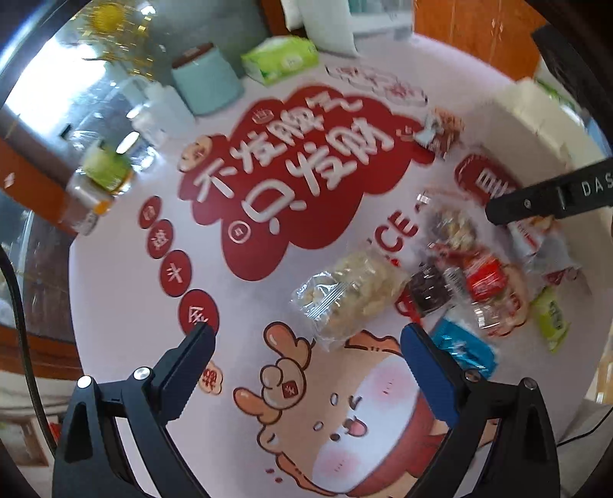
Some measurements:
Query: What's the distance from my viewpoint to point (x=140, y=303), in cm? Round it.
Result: Maybe 25 centimeters.
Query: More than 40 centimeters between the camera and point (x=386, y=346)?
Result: no
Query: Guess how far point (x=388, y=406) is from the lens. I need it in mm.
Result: About 169 millimeters.
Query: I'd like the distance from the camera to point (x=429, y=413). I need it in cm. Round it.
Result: Estimated at 16 centimeters.
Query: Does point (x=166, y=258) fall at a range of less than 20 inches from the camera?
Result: yes
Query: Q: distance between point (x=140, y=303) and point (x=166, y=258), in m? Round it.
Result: Approximately 0.07 meters.
